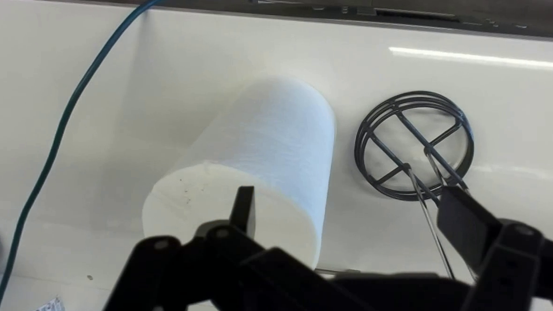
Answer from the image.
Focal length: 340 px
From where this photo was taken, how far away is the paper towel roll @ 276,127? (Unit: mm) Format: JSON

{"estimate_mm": 326}

